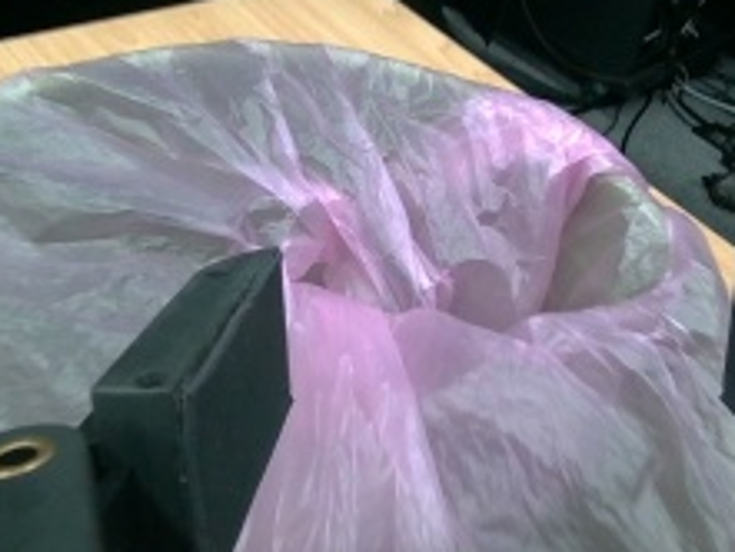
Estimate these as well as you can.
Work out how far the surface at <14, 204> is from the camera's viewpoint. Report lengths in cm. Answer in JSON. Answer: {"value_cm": 18.1}
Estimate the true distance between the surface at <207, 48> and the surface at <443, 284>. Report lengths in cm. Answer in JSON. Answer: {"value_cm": 10.1}
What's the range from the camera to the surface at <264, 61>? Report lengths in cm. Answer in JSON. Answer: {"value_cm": 22.1}
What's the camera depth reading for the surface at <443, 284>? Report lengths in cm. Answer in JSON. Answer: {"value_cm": 19.6}
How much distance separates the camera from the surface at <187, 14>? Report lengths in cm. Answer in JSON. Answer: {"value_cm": 62.6}
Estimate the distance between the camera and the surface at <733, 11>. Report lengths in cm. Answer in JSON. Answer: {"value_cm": 189.0}
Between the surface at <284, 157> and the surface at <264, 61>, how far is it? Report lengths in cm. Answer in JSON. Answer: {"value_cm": 3.7}
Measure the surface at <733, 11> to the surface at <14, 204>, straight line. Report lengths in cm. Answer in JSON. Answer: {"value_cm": 216.2}
